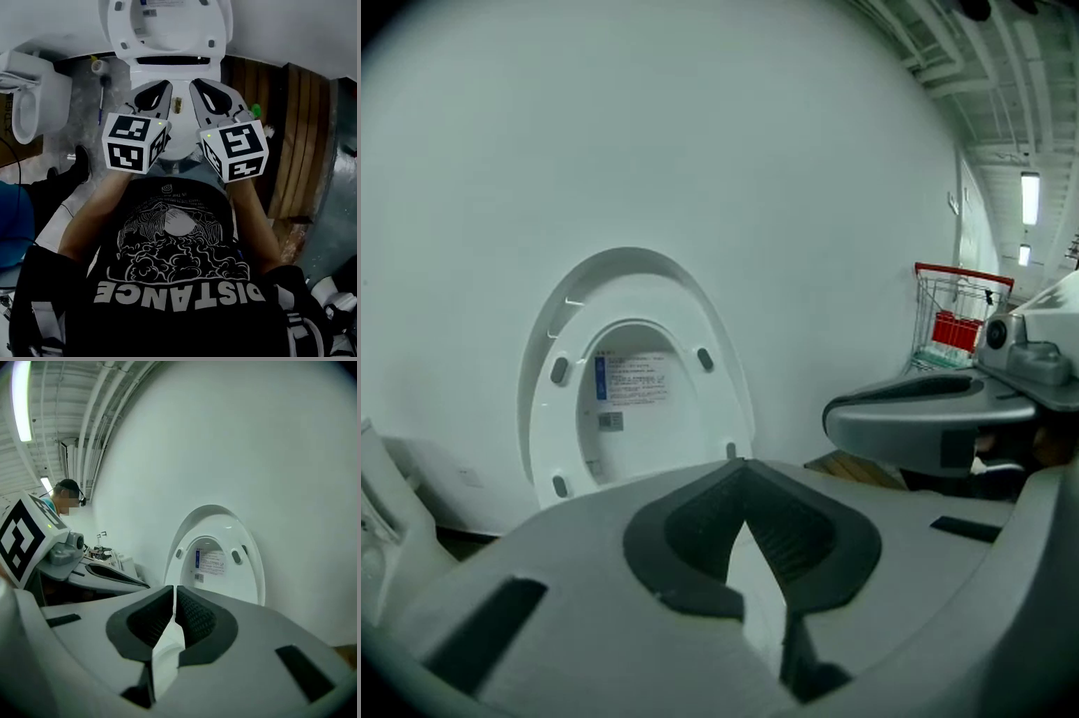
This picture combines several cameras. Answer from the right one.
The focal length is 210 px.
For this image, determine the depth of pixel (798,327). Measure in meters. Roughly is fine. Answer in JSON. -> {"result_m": 0.59}
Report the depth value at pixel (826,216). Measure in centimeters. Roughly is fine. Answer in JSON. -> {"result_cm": 50}
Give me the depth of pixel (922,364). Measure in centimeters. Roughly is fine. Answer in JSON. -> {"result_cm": 89}
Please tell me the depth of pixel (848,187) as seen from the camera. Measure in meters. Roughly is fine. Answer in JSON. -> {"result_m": 0.49}
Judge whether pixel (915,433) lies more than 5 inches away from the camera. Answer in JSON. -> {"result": false}
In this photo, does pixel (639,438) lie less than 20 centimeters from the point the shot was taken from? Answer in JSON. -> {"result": false}
